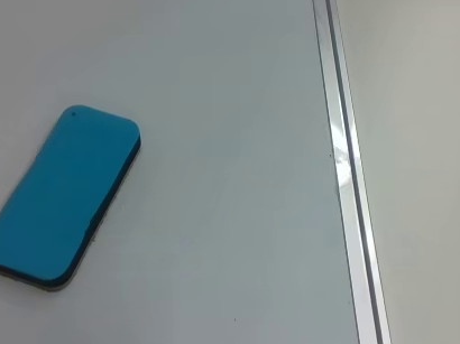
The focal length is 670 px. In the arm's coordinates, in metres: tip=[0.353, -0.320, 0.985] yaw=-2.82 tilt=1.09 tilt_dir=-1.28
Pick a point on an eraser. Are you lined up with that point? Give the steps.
Eraser: pixel (62, 195)
Spot straight below the gripper: below the picture
Offset right in the picture ≈ -0.097 m
Offset up in the picture ≈ 0.166 m
Picture right, in the arm's axes = (cos(yaw), sin(yaw)) = (cos(-2.82), sin(-2.82)) = (-0.949, -0.316)
Picture up, in the arm's axes = (-sin(yaw), cos(yaw)) = (0.316, -0.949)
Move = offset right · picture right + offset up · picture up = -0.097 · (-0.949, -0.316) + 0.166 · (0.316, -0.949) = (0.145, -0.127) m
Goal = tip + move = (0.353, -0.320) + (0.145, -0.127) = (0.498, -0.447) m
Distance to move = √(0.145² + (-0.127)²) = 0.193 m
Lined up (within 0.02 m)? 0.193 ≥ 0.02, so no
